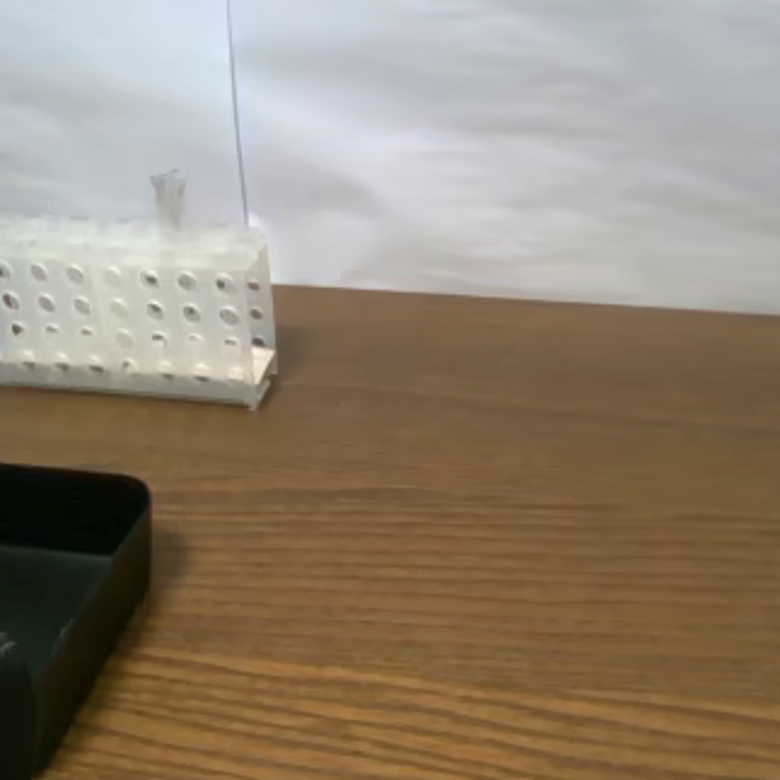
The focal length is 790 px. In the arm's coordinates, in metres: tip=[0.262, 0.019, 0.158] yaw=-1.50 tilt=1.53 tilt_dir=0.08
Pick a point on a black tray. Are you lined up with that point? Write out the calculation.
Black tray: pixel (8, 554)
Going straight down, the gripper lands: below the picture
Gap right in the picture: about -0.188 m
Gap up in the picture: about 0.210 m
Picture right, in the arm's axes = (cos(yaw), sin(yaw)) = (cos(-1.50), sin(-1.50)) = (0.071, -0.997)
Picture up, in the arm's axes = (-sin(yaw), cos(yaw)) = (0.997, 0.071)
Move = gap right * picture right + gap up * picture up = -0.188 * (0.071, -0.997) + 0.210 * (0.997, 0.071) = (0.196, 0.202) m
New position = tip + move = (0.262, 0.019) + (0.196, 0.202) = (0.458, 0.221) m
Length of the move = sqrt(0.196^2 + 0.202^2) = 0.281 m
Lined up (within 0.02 m)? 0.281 >= 0.02, so no
